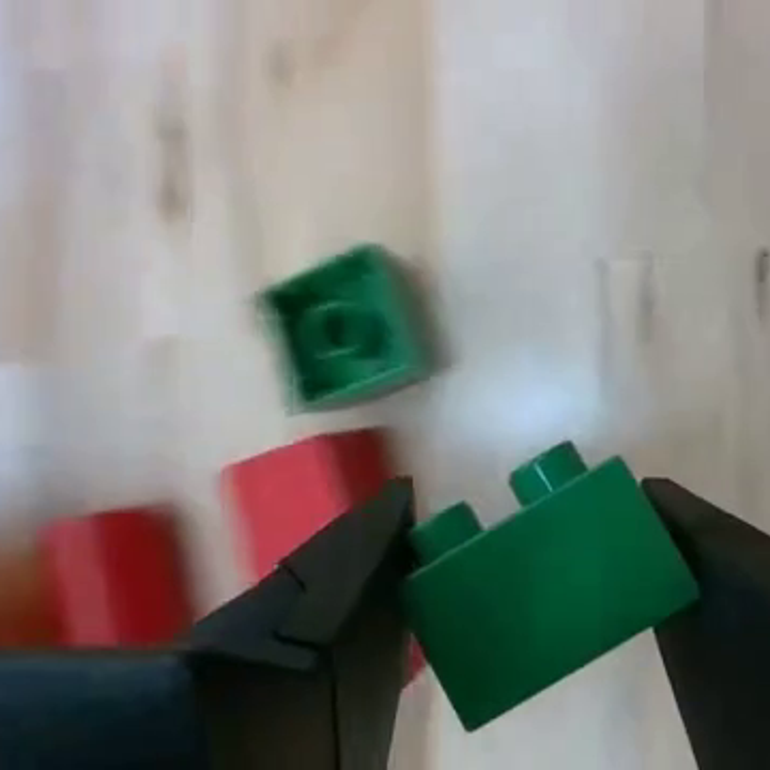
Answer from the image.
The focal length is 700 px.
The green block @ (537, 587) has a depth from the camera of 8.0 cm.
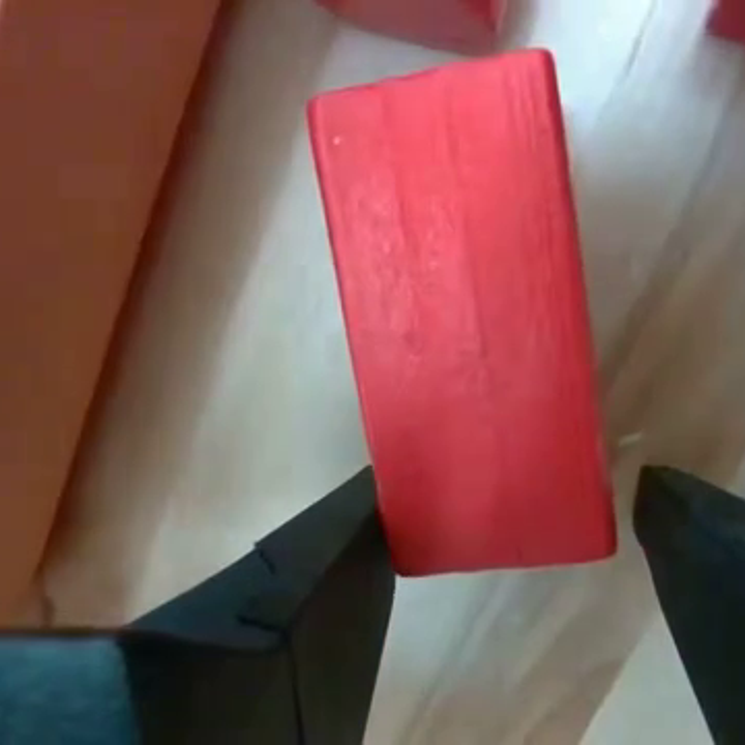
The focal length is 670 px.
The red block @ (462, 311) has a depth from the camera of 8.0 cm.
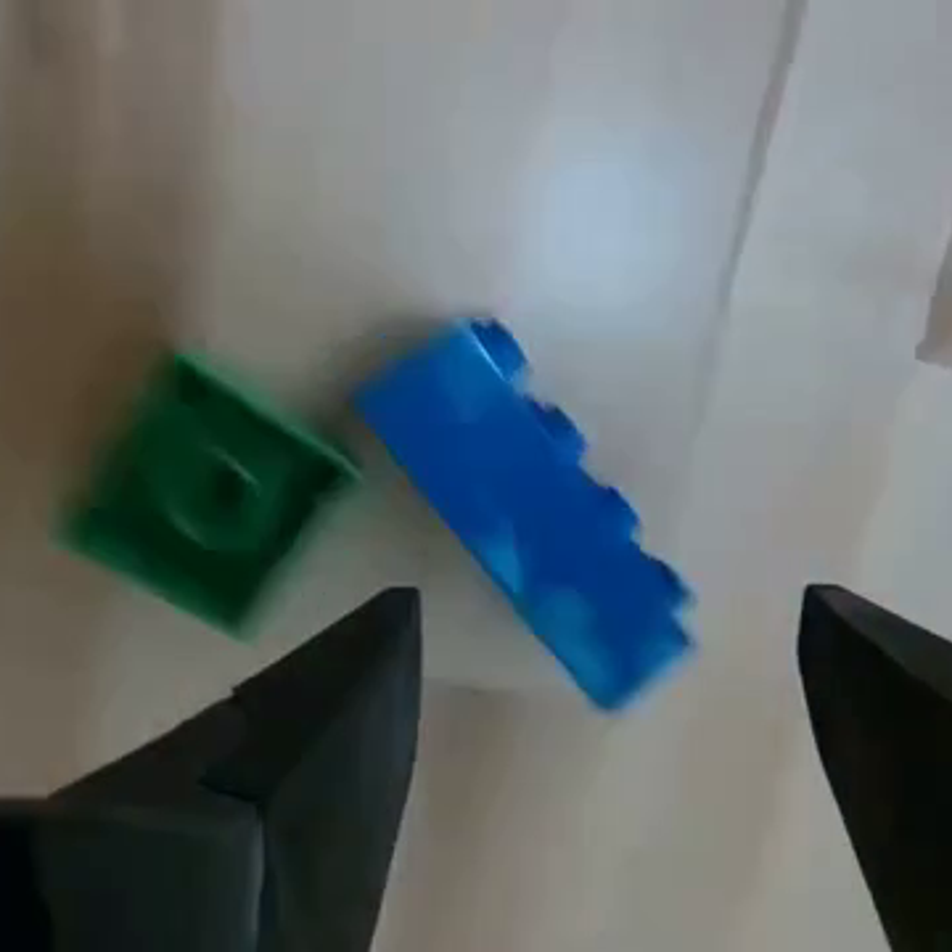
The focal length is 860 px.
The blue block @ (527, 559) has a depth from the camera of 12.9 cm.
